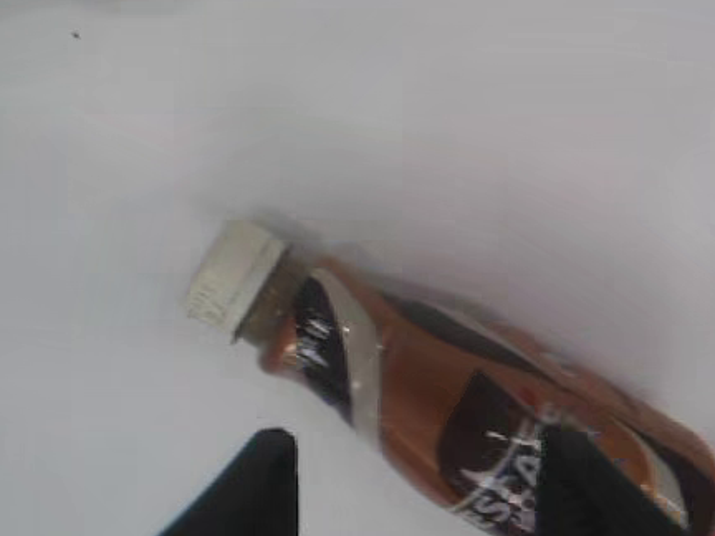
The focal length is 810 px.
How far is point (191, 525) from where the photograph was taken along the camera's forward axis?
0.091 m

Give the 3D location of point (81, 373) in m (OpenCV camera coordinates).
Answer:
(-0.088, 0.034, 0.268)

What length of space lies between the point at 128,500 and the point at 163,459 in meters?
0.019

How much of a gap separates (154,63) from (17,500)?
150mm

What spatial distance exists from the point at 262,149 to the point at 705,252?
148 mm

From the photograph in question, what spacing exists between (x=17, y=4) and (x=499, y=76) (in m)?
0.142

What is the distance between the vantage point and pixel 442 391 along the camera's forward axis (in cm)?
21.9

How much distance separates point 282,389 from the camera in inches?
10.68

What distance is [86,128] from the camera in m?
0.250

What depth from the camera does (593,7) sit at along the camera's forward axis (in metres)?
0.245

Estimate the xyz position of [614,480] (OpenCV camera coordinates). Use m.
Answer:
(0.032, 0.026, 0.099)

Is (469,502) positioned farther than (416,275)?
No

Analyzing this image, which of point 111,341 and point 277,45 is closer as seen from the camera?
point 277,45

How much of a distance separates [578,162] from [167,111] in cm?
12.8

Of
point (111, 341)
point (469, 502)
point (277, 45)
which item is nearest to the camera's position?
point (469, 502)

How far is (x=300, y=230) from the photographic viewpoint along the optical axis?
259mm

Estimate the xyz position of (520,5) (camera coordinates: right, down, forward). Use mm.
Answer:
(49, -79, 244)

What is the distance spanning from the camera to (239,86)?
0.814 feet

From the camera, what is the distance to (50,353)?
10.48 inches

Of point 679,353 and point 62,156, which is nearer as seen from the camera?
point 62,156

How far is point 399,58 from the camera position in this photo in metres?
0.247

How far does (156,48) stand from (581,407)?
161 millimetres

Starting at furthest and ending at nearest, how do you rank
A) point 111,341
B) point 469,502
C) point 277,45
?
point 111,341, point 277,45, point 469,502
